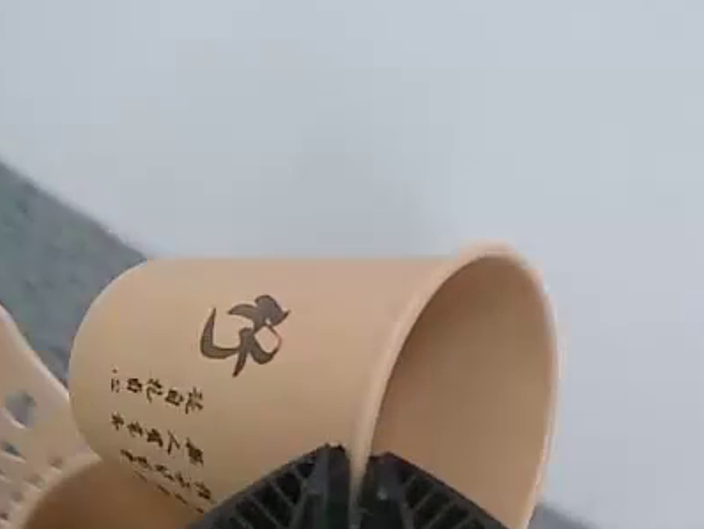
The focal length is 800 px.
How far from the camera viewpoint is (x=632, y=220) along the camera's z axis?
0.455 m

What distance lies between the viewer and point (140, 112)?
463 millimetres

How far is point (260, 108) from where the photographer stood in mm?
448

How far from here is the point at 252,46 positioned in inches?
16.73

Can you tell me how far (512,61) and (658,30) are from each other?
7.2cm

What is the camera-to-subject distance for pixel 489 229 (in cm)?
47.6

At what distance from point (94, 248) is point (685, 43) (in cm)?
35.0

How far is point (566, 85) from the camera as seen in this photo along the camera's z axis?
1.372 feet

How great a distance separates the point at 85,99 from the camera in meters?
0.464

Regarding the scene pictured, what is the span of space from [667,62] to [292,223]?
0.228m

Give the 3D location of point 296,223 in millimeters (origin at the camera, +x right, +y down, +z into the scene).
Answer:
(-34, -25, 496)

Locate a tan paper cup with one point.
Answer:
(296, 374)

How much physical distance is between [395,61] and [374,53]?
1.1 cm

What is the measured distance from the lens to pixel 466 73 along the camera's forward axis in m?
0.421

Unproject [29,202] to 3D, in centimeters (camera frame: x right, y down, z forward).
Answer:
(-19.0, -3.6, 49.1)
